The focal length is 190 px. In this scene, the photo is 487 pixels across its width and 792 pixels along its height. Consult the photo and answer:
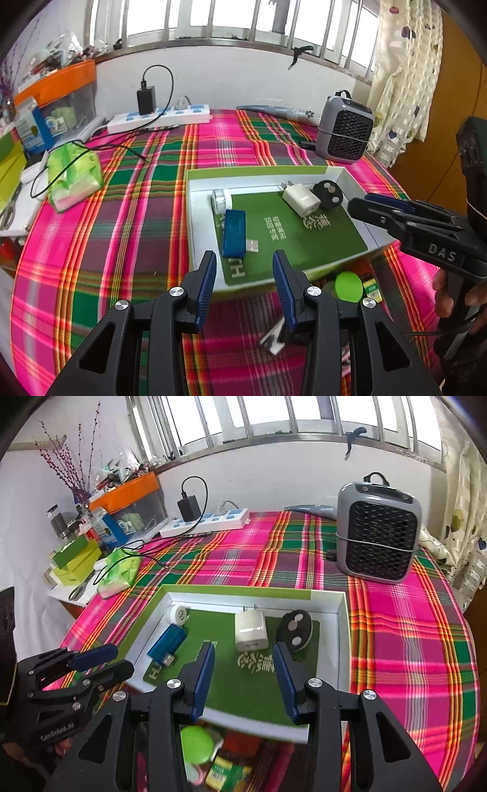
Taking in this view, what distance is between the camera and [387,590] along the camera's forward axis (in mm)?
203

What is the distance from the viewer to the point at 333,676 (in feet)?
0.495

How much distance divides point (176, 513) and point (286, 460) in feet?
1.535

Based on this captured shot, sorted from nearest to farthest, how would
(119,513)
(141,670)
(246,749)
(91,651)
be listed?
(246,749) < (91,651) < (141,670) < (119,513)

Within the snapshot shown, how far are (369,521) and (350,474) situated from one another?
40.4 centimetres

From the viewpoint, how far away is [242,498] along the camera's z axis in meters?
0.567

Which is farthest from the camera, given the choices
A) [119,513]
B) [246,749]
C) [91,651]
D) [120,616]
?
[119,513]

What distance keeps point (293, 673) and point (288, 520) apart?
0.398 metres

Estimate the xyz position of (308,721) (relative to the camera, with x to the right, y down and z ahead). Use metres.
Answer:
(0.029, 0.053, 0.065)

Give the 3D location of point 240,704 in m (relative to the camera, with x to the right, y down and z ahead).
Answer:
(-0.002, 0.096, 0.153)

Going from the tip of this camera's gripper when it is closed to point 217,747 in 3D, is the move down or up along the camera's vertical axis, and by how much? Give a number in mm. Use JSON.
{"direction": "down", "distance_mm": 73}

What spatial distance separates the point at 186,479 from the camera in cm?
52.8

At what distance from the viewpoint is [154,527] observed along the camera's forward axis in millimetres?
621

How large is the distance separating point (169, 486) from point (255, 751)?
789 mm

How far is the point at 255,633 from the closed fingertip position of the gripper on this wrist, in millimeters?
54

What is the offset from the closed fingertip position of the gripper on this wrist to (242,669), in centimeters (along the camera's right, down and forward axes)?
(-0.1, 3.2, 4.9)

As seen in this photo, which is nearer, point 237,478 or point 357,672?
point 357,672

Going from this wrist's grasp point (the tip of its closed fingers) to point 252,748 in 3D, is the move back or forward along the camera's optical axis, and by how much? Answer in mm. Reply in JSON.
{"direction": "back", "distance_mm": 21}

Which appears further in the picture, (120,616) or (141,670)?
(120,616)

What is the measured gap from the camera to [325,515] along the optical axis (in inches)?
14.43

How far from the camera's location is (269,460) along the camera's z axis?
0.448 metres

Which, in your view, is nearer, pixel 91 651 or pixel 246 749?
pixel 246 749

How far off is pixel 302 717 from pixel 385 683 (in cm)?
13.4

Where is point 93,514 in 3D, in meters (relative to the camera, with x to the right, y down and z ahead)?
(-0.561, -0.323, 0.481)

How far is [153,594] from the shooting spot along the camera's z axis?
301 mm

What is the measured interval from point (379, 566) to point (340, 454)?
42.8 cm

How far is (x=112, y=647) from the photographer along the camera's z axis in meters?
0.156
